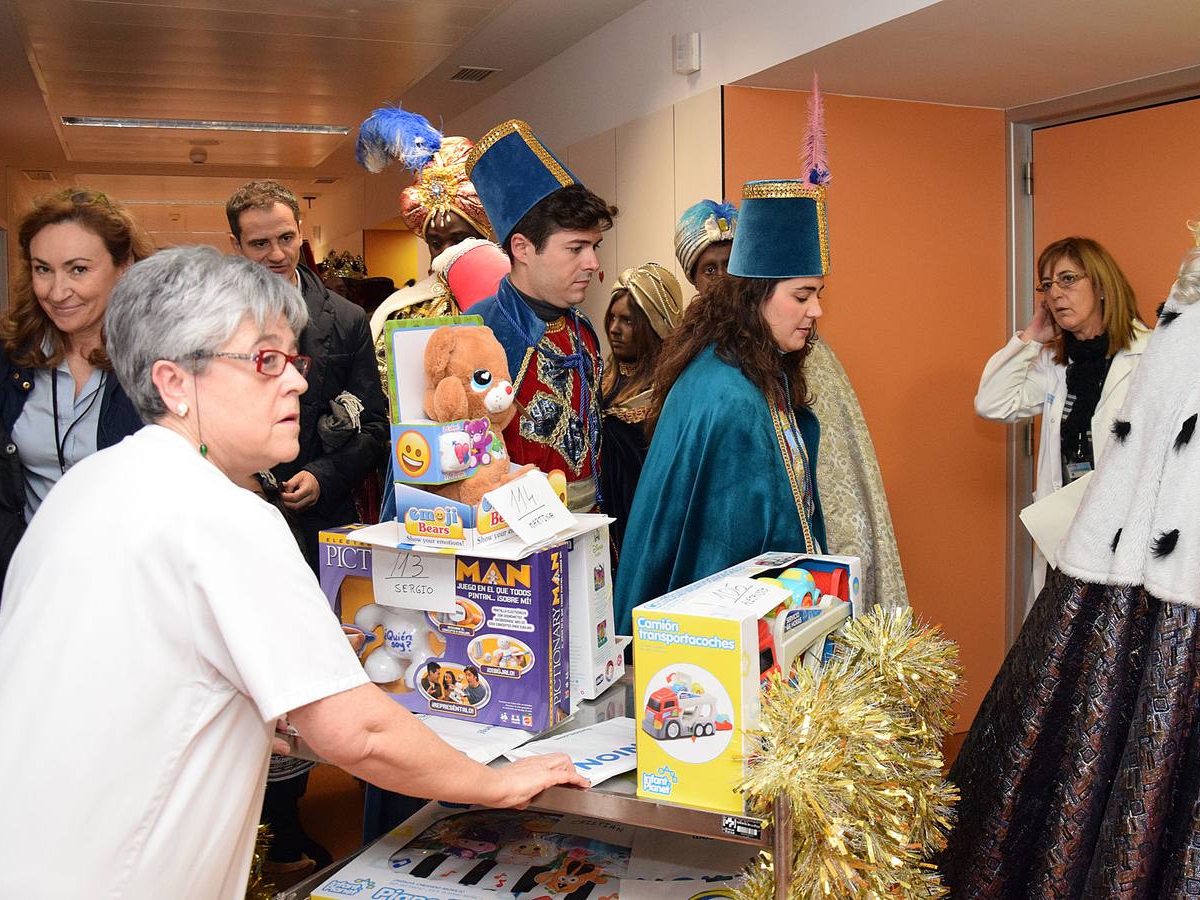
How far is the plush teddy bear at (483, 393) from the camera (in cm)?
181.2
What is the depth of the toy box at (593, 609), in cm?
187.1
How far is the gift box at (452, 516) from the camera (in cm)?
175.6
